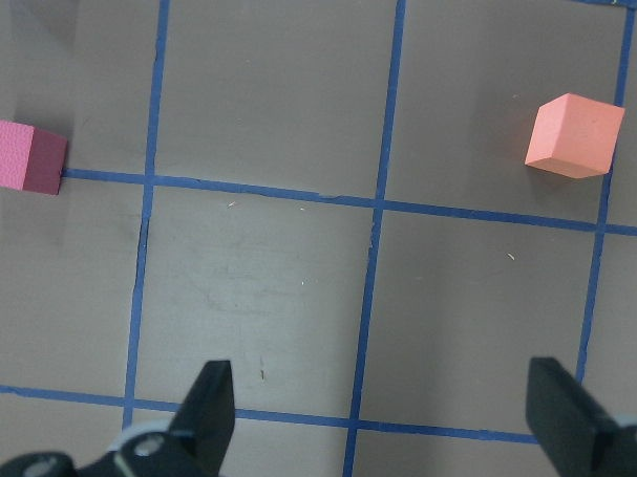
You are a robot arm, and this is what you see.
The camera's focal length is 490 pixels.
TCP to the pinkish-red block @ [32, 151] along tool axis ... 0.302 meters
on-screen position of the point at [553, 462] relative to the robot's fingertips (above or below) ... below
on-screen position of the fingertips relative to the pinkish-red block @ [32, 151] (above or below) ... below
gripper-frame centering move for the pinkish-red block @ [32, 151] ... left 0.305 meters; up 0.068 meters
